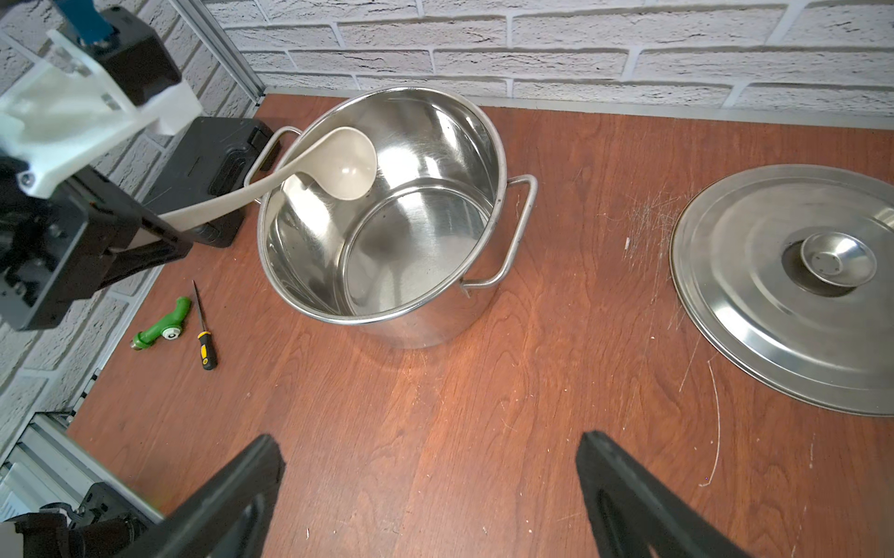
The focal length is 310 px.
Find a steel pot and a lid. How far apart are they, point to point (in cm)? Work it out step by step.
Steel pot: pixel (368, 262), depth ≈ 47.2 cm
Lid: pixel (783, 242), depth ≈ 34.4 cm
Offset across the image ≈ 48.4 cm
Depth offset = 47.2 − 34.4 = 12.8 cm
Total distance = √(offset across the image² + depth offset²) = √(48.4² + 12.8²) = 50.1 cm
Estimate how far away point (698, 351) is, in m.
0.343
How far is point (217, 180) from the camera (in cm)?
56.2
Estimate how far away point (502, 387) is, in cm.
37.5
